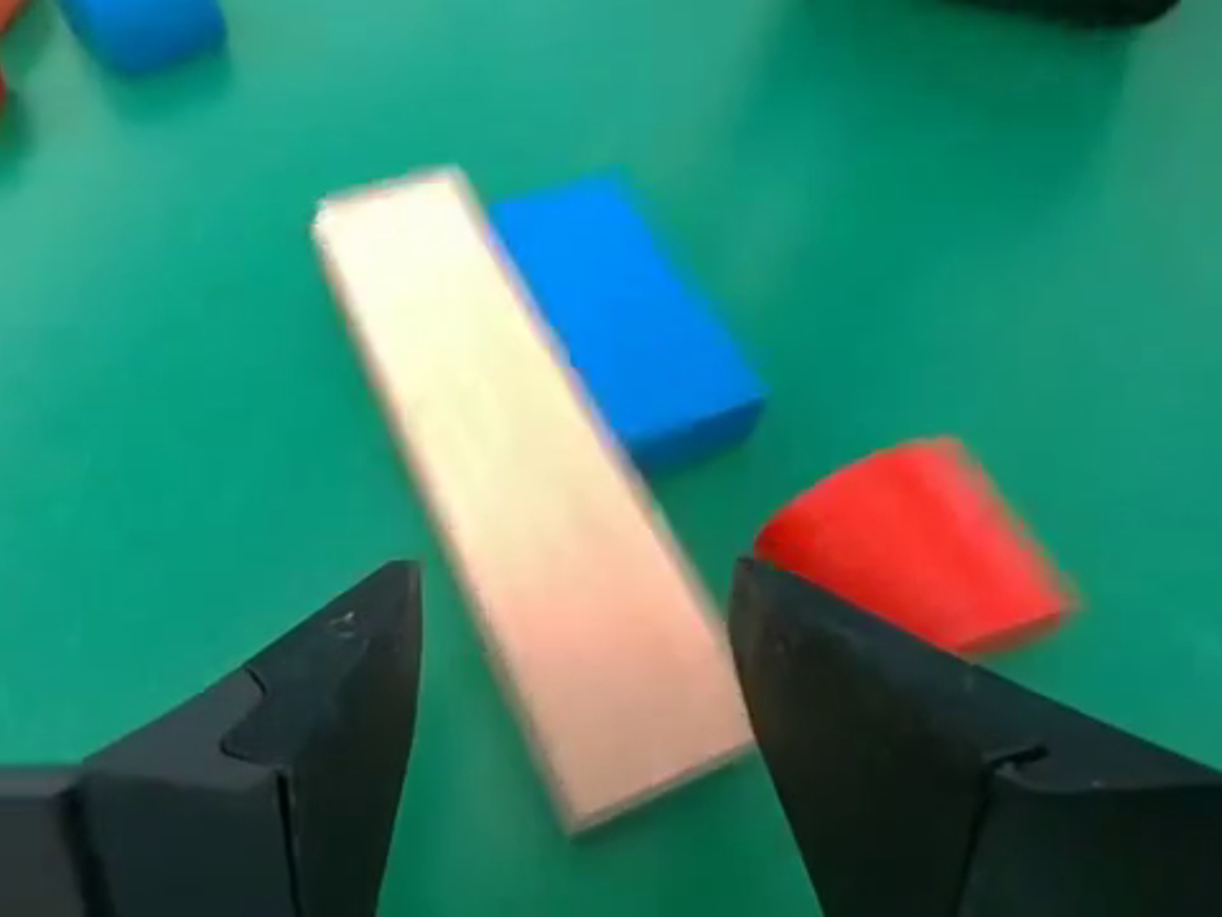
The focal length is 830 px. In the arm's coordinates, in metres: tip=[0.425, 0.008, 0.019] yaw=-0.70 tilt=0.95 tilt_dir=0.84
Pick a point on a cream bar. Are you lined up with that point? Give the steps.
Cream bar: pixel (528, 492)
Spot straight below the gripper: (566, 629)
Offset right in the image: about -0.005 m
Offset up in the image: about 0.022 m
Image right, in the arm's axes = (cos(yaw), sin(yaw)) = (cos(-0.70), sin(-0.70)) = (0.765, -0.644)
Image up, in the arm's axes = (-sin(yaw), cos(yaw)) = (0.644, 0.765)
Move = offset right * image right + offset up * image up = -0.005 * (0.765, -0.644) + 0.022 * (0.644, 0.765) = (0.010, 0.020) m
New position = tip + move = (0.425, 0.008) + (0.010, 0.020) = (0.435, 0.028) m
Length of the move = sqrt(0.010^2 + 0.020^2) = 0.022 m
Lined up (within 0.02 m)? 0.022 >= 0.02, so no
